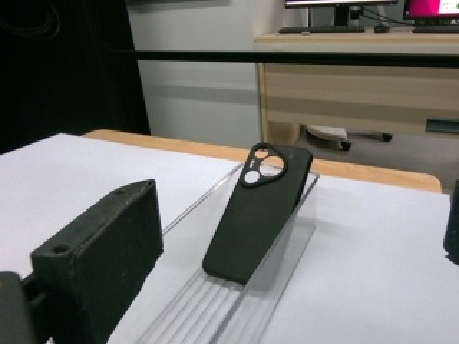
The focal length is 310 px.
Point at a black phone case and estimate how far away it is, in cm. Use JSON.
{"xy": [266, 197], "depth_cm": 33.6}
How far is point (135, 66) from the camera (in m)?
1.52
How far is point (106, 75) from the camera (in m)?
1.53
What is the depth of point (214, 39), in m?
1.54
